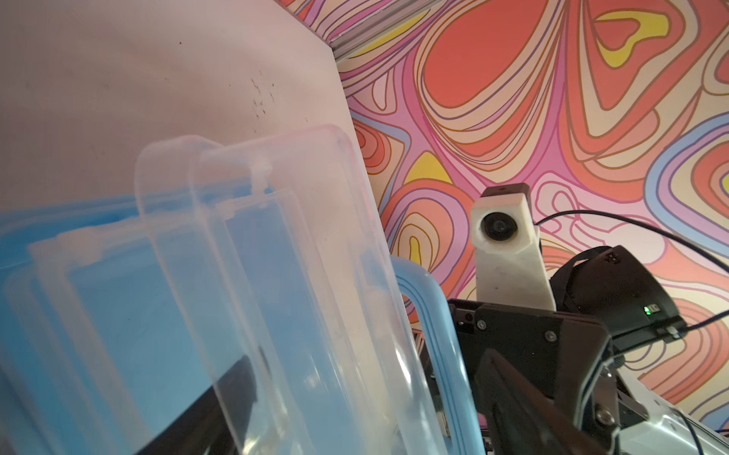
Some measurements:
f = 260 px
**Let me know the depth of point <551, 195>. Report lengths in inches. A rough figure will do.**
21 inches

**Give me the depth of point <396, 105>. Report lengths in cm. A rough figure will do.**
63 centimetres

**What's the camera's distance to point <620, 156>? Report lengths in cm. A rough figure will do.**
49 centimetres

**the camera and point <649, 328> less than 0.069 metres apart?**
nope

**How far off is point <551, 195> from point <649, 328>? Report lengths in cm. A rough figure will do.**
44 centimetres

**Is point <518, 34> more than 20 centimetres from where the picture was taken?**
yep

